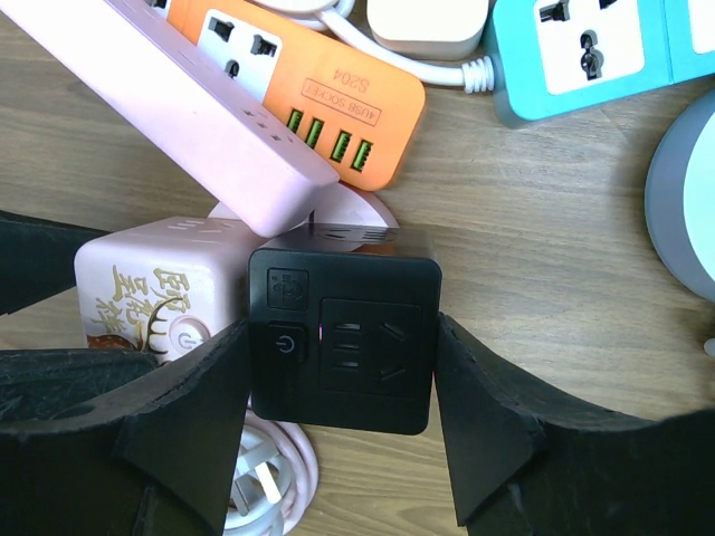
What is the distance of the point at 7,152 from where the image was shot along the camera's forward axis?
0.771 feet

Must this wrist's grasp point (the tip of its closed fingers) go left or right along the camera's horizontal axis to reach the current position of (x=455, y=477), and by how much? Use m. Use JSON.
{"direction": "right", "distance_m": 0.030}

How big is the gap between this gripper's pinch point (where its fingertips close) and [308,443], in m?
0.12

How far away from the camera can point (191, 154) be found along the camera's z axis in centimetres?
14.3

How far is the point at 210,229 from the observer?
169mm

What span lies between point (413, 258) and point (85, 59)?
0.12 meters

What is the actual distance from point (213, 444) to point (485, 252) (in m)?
0.15

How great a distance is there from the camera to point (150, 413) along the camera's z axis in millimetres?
77

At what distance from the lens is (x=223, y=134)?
139 millimetres

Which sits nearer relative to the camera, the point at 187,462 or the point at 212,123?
the point at 187,462

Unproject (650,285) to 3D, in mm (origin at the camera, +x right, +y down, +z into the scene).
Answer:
(134, 6, 200)

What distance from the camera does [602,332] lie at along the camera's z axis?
209 mm

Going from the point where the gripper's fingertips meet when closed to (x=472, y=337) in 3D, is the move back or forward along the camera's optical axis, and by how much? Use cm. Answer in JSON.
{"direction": "back", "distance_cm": 2.7}

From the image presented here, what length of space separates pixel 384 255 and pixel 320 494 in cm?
18.9

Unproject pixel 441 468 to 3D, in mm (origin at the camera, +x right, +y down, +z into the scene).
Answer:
(45, 108, 241)

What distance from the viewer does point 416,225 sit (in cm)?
21.1

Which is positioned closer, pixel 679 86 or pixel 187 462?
pixel 187 462

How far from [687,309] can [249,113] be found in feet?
0.68

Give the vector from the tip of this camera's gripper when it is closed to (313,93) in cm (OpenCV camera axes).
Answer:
(-1.3, -9.0, 2.5)

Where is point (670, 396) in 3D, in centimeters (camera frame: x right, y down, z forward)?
(15.1, 6.1, 21.1)

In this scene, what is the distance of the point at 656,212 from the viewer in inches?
6.99

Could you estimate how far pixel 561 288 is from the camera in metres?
0.21

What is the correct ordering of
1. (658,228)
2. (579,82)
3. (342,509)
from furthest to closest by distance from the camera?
(342,509) > (658,228) > (579,82)

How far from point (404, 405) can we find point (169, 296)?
0.269 ft

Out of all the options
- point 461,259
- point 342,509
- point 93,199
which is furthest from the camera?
point 342,509

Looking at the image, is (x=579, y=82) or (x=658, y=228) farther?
(x=658, y=228)

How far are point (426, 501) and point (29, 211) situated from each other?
27.5 centimetres
